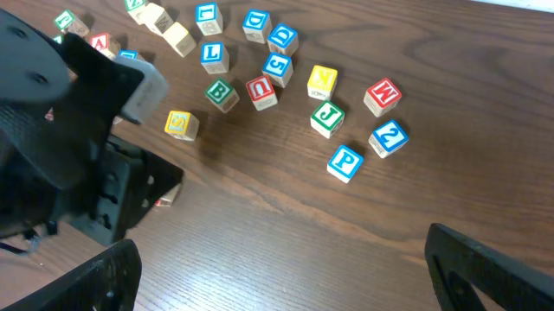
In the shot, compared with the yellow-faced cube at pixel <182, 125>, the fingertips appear lower.
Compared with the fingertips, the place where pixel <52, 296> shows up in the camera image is lower.
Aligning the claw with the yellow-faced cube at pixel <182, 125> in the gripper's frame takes 120mm to the left and 45mm down.
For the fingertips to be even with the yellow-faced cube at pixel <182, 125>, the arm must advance 271mm.
